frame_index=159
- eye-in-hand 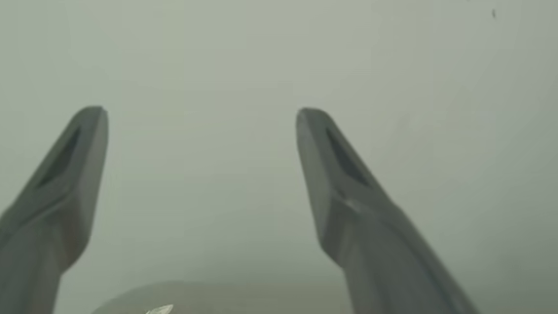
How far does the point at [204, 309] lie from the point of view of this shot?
47.1 centimeters.
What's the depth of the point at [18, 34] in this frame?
55.2 centimeters.
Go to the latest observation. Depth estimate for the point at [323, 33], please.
54.0 centimeters.
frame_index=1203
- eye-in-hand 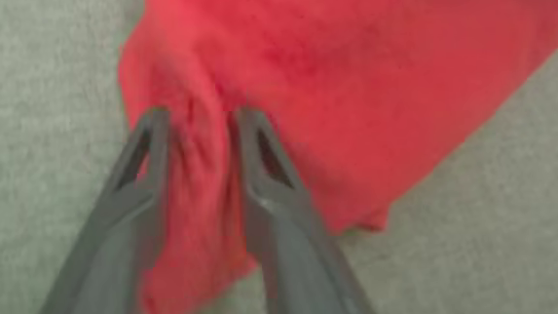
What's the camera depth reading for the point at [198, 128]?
10.0 centimeters.
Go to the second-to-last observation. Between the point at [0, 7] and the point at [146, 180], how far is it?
29.9 centimeters.
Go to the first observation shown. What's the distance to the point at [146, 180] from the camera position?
62.2 centimeters.
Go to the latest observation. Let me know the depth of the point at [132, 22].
12.5 centimeters.
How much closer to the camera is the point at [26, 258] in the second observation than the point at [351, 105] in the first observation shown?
47.7 centimeters.
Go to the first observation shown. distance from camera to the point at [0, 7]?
53.9 centimeters.
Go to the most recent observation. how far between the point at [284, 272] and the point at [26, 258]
5.7 centimeters.
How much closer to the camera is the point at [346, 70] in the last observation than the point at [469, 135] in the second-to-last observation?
45.2 centimeters.
